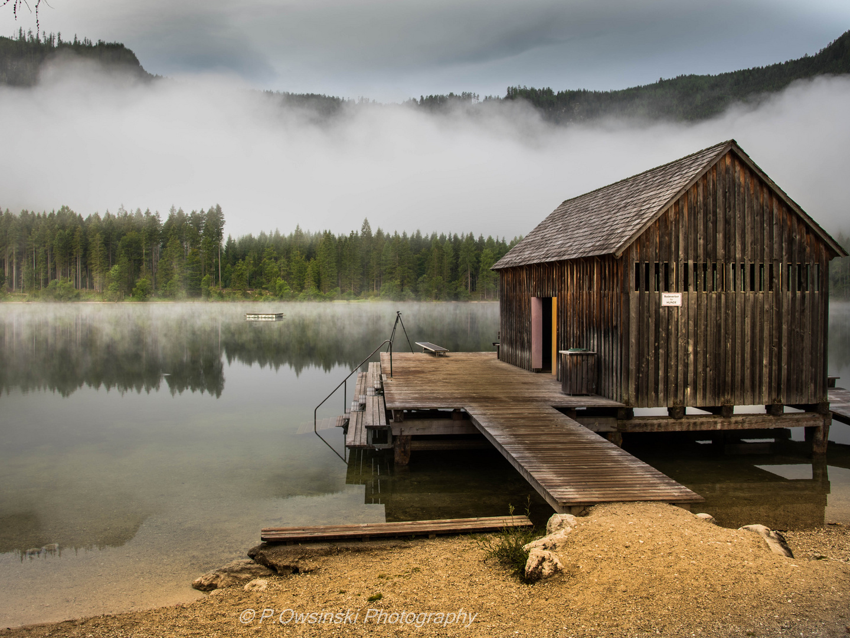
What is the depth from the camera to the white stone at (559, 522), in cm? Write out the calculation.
Edges: (546, 524), (577, 522)
Real span parallel to the image plane ≈ 34.9 cm
Apparent span = √((577 − 546)² + (524 − 522)²) = 31 px
Focal length ≈ 550 px
Depth = focal length × real span / apparent span = 550 × 34.9 / 31 = 619.2 cm
